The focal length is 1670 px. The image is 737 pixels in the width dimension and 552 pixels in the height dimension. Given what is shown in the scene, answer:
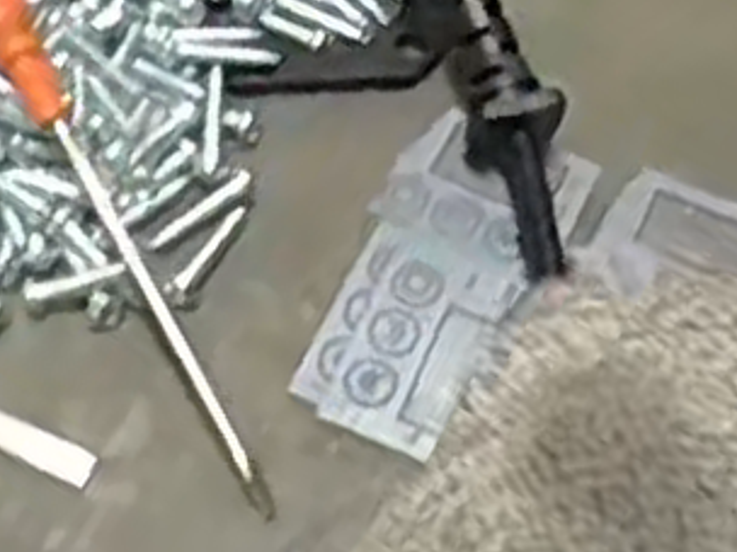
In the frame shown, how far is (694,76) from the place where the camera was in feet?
1.062

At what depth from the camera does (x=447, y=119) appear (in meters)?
0.312

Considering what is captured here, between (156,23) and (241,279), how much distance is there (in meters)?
0.054

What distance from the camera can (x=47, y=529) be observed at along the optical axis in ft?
0.893

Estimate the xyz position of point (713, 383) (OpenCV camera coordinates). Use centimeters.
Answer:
(3.7, 1.1, 18.2)

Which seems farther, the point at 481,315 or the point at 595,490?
the point at 481,315

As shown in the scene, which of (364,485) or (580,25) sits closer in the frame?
(364,485)

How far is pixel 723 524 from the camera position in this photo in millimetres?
171

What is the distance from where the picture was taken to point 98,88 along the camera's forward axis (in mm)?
302

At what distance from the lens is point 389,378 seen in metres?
0.286

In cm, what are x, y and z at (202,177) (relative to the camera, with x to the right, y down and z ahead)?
(-3.0, -1.8, 30.2)

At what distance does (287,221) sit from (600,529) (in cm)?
14.3

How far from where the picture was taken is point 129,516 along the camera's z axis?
274 mm

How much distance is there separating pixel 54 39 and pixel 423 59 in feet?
0.231

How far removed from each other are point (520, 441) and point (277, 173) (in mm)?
138

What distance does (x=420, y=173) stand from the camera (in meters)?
0.309

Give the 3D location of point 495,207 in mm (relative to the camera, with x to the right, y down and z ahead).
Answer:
(23, -13, 306)

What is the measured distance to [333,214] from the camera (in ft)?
1.002

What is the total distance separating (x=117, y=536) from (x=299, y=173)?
7.6 centimetres

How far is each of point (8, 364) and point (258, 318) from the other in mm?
44

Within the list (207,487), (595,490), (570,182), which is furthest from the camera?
(570,182)

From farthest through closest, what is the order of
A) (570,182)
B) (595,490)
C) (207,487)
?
(570,182)
(207,487)
(595,490)
